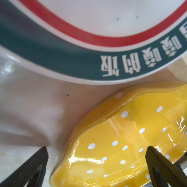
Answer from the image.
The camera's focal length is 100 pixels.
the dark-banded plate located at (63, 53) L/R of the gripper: left
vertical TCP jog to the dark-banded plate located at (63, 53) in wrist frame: up: 7.9 cm
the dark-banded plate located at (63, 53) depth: 5.6 cm
